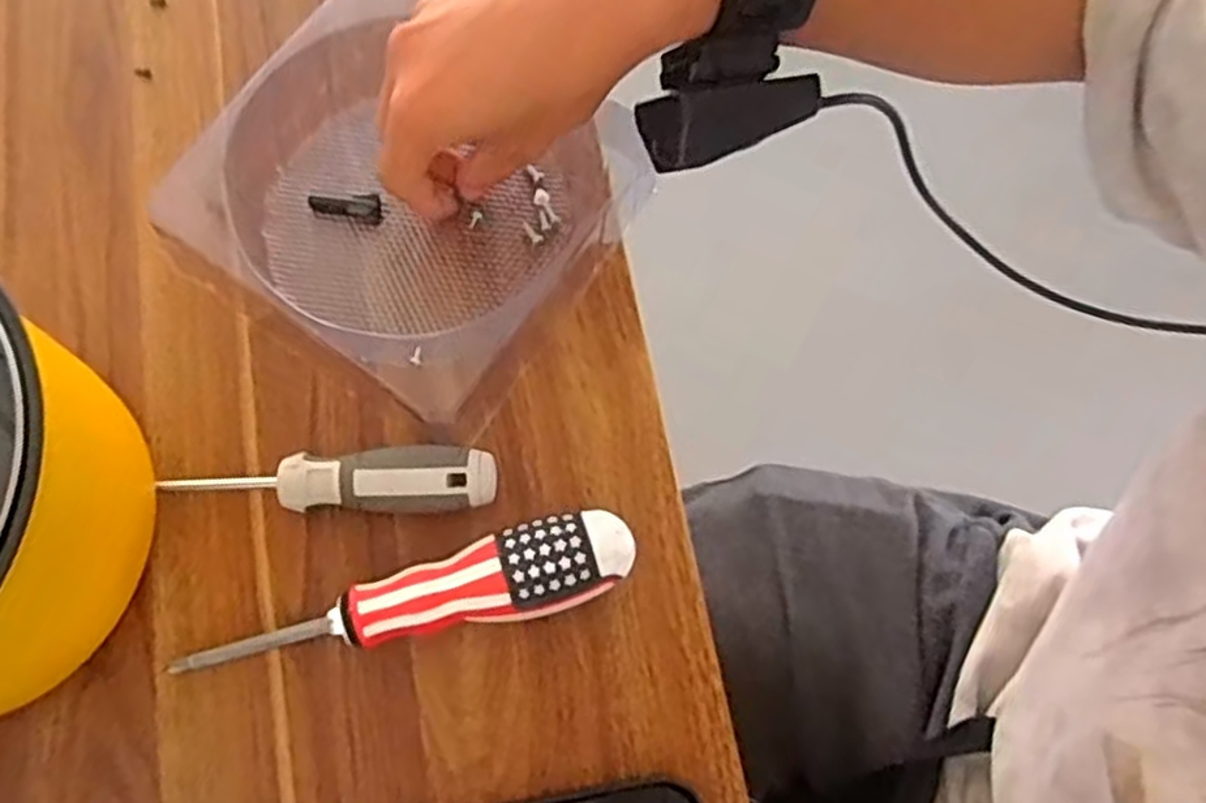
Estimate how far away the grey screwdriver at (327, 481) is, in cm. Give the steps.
Edge pixels: (156, 481), (499, 481)
Actual size across the view ≈ 13.9 cm
Size in the image = 499 - 156 = 343 px
Focal length ≈ 890 px
Depth = focal length * actual size / size in the image = 890 * 13.9 / 343 = 36.1 cm
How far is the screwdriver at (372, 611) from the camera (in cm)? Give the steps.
Edge pixels: (169, 673), (625, 522)
Actual size across the view ≈ 18.7 cm
Size in the image = sqrt((625 - 169)^2 + (673 - 522)^2) = 480 px
Depth = focal length * actual size / size in the image = 890 * 18.7 / 480 = 34.7 cm
